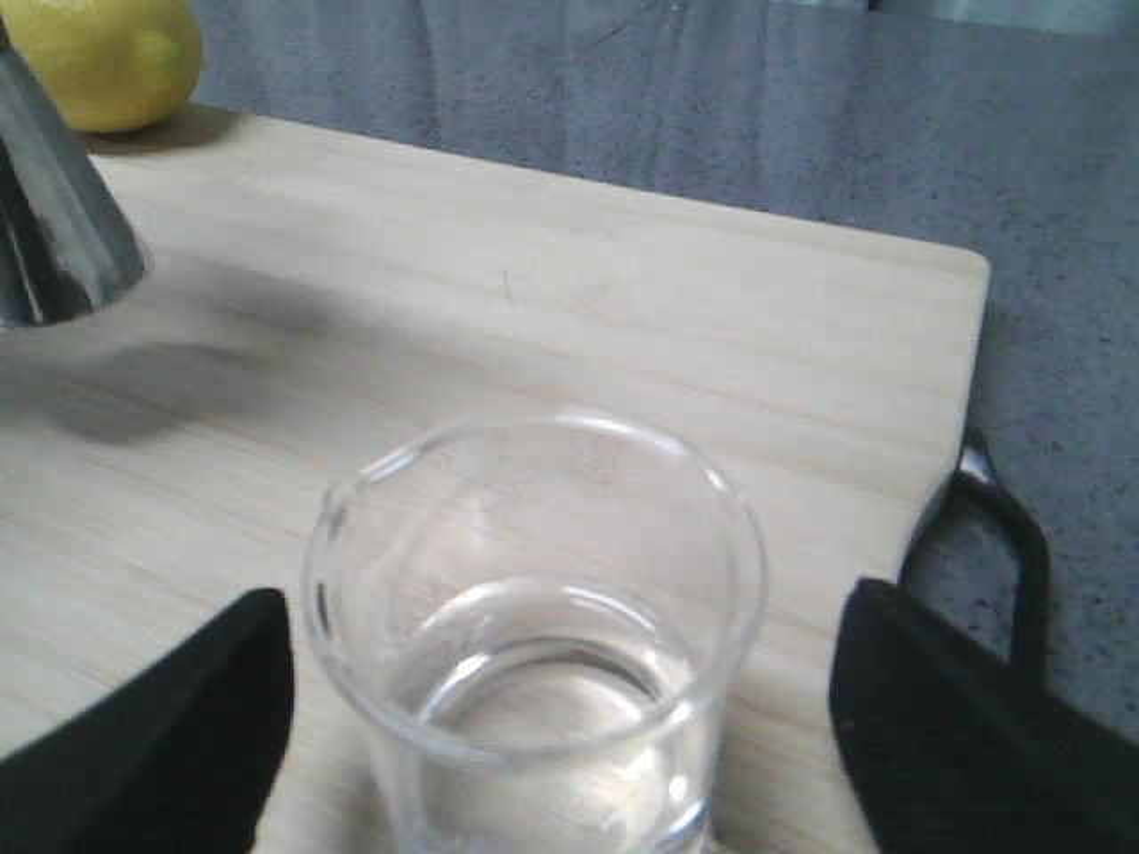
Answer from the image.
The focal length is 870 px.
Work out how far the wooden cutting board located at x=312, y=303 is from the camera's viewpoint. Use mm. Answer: Approx. 243 millimeters.
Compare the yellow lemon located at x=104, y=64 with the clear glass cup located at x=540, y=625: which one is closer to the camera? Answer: The clear glass cup.
